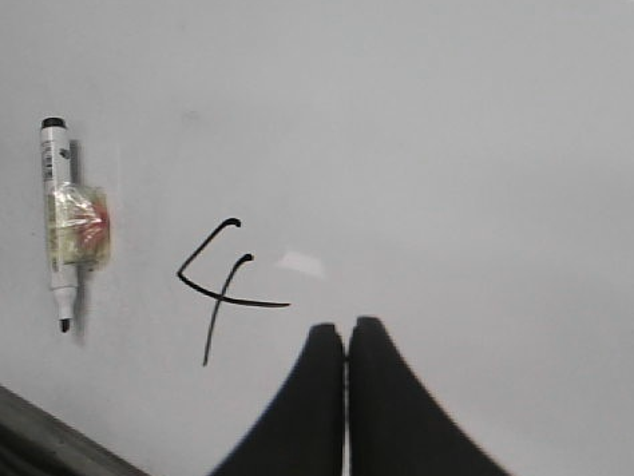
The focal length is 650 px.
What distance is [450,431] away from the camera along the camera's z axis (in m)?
0.080

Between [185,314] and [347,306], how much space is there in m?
0.103

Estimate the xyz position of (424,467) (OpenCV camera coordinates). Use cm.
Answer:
(1.2, 2.5, 7.3)

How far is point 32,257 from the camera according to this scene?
1.457ft

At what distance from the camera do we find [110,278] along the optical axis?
16.05 inches

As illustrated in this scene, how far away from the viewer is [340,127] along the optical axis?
335 millimetres

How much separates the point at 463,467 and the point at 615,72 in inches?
9.52

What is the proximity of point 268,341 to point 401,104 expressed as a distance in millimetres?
139

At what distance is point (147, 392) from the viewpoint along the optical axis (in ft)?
1.256

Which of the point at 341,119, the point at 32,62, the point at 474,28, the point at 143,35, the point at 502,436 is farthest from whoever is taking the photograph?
the point at 32,62

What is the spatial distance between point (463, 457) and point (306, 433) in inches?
0.72

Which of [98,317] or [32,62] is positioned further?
[32,62]

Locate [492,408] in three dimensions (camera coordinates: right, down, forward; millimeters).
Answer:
(75, 72, 283)

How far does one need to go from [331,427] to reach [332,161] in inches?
10.29

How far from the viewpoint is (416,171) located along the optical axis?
31.1 centimetres

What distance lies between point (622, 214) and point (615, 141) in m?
0.031

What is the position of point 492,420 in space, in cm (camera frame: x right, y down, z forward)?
(7.5, 7.7, 28.2)

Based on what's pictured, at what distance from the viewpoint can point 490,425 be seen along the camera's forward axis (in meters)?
0.283

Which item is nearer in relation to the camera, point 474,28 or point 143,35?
point 474,28

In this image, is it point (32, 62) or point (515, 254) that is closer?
point (515, 254)

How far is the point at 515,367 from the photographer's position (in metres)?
0.279

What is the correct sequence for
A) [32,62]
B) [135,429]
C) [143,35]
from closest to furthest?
1. [135,429]
2. [143,35]
3. [32,62]

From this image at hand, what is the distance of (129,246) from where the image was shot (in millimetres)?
403
